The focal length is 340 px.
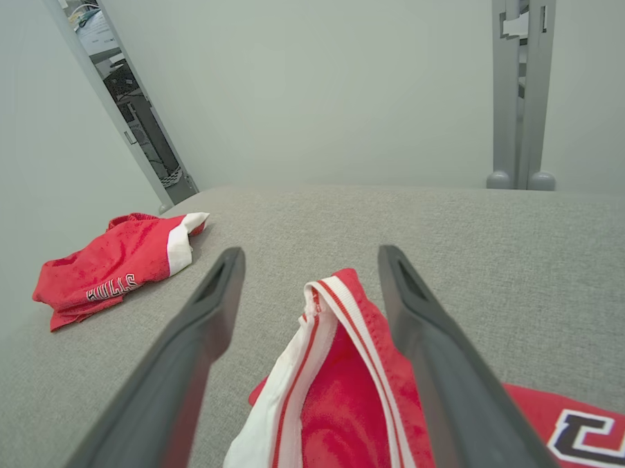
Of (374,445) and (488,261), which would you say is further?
(488,261)

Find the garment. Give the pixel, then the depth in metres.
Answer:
(333, 368), 0.193 metres

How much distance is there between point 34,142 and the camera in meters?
0.69

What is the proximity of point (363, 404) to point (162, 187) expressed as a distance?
0.92 m

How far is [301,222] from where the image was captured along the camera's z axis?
1.357 feet

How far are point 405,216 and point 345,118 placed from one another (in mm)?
432

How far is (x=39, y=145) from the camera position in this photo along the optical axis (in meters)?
0.70

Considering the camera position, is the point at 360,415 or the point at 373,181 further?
the point at 373,181

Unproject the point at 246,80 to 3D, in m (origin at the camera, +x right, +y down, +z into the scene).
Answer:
(-0.158, -0.368, 0.802)

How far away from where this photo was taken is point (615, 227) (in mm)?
282

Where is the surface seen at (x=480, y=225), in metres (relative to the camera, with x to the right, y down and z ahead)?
(0.157, -0.008, 0.324)

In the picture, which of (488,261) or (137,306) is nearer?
(488,261)

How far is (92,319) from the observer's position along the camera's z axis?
0.38 metres

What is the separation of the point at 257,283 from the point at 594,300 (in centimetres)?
26.5

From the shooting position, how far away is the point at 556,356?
20.6 centimetres

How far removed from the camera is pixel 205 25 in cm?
76.4

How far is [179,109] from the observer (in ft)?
3.26
